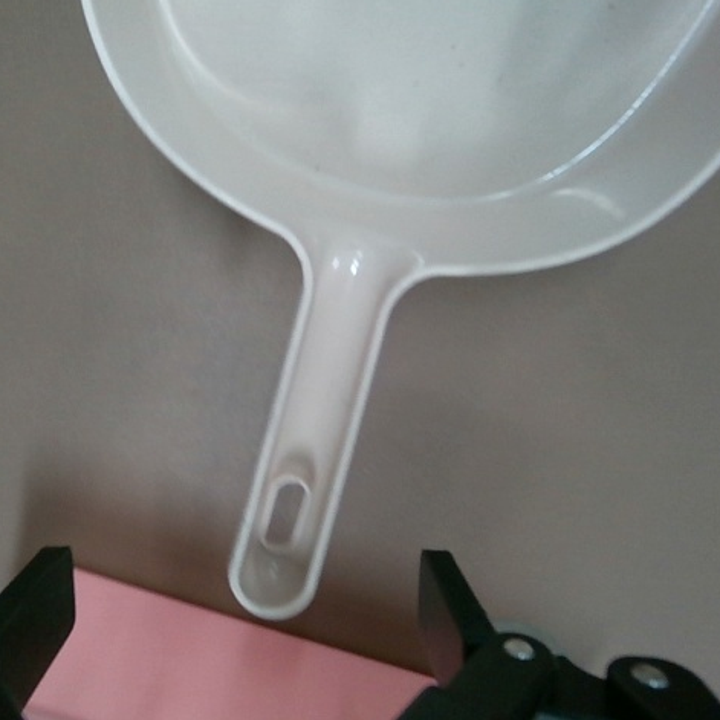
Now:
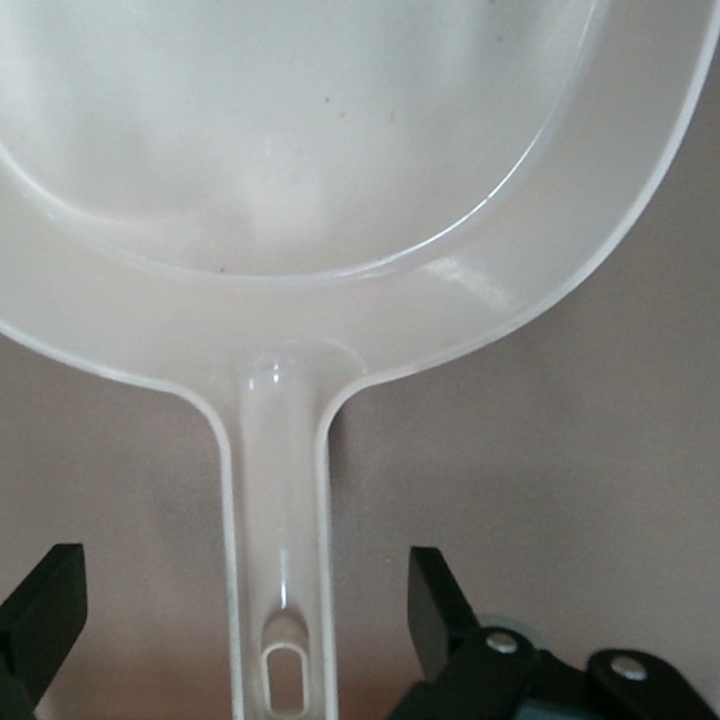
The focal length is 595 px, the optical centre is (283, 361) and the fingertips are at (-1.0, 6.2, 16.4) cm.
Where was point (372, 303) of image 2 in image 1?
[438, 227]
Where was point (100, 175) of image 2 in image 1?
[242, 52]
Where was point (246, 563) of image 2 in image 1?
[287, 404]
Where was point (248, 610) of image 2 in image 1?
[277, 439]
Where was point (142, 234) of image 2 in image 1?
[260, 115]
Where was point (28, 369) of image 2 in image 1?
[115, 206]
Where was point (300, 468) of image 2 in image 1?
[355, 338]
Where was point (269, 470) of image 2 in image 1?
[329, 329]
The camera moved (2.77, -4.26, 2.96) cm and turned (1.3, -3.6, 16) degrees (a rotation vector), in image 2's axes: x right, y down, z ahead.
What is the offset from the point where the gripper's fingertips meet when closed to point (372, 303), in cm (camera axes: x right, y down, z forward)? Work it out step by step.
Match in image 1: (438, 227)
Lens distortion: small
With the camera's turn undone = (438, 227) rotated by (-1.3, 3.6, -16) degrees = (435, 196)
Parallax in y = 196 - 303 = -107 px
Pixels from centre = 196 - 361 = -165 px
Depth = (focal length * move down - pixels from centre * move ahead) / parallax = (595 * (-4.26) - (-165) * 2.96) / (-107) = (-2534.7 - (-488.4)) / (-107) = -2046.3 / (-107) = 19.1 cm
Right of the camera = (x - centre x) * depth / focal length = (372 - 283) * 19.1 / 595 = 2.9 cm
Down from the camera = (y - centre y) * depth / focal length = (303 - 361) * 19.1 / 595 = -1.9 cm
From the fingertips = (right, down, depth) - fingertips = (2.9, -1.9, 19.1) - (-1.0, 6.2, 16.4) = (3.9, -8.1, 2.7) cm
Would closing now pinch that exact spot? no
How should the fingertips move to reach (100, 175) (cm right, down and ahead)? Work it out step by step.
Match in image 1: (242, 52)
Lens distortion: small
With the camera's turn undone = (242, 52) rotated by (-1.3, 3.6, -16) degrees = (199, 88)
Parallax in x = 199 - 100 = 99 px
Pixels from centre = 199 - 283 = -84 px
Depth = (focal length * move right - pixels from centre * move ahead) / parallax = (595 * 2.77 - (-84) * 2.96) / 99 = (1648.15 - (-248.64)) / 99 = 1896.79 / 99 = 19.2 cm
Right of the camera = (x - centre x) * depth / focal length = (100 - 283) * 19.2 / 595 = -5.9 cm
Down from the camera = (y - centre y) * depth / focal length = (175 - 361) * 19.2 / 595 = -6.0 cm
From the fingertips = (right, down, depth) - fingertips = (-5.9, -6.0, 19.2) - (-1.0, 6.2, 16.4) = (-4.9, -12.2, 2.8) cm
Would closing now pinch that exact spot? no
